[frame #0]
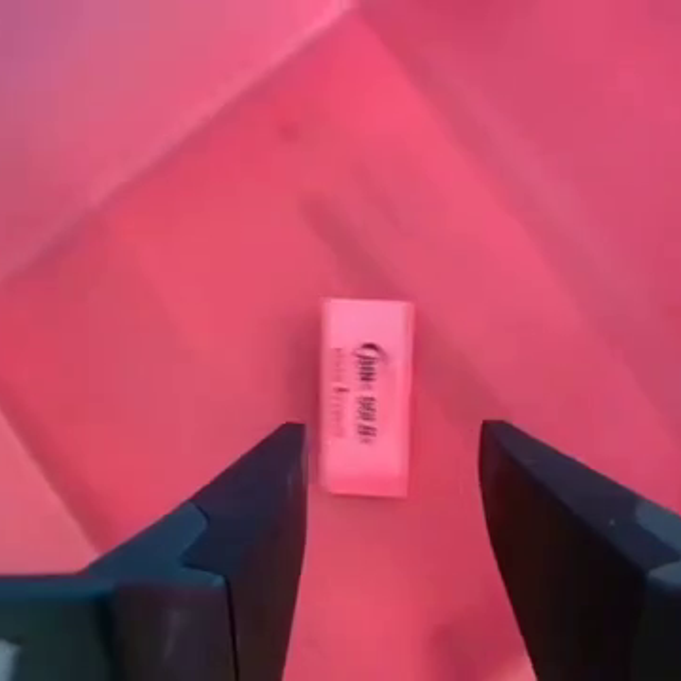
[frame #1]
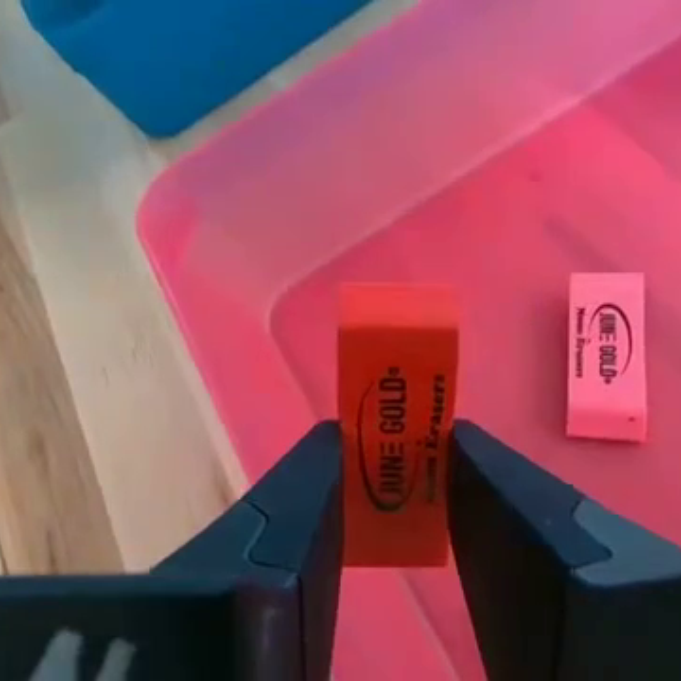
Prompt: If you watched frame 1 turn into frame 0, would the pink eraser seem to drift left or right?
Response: Left

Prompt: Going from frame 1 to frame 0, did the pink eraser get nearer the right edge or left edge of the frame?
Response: Left edge

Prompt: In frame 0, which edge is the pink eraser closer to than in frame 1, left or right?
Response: Left

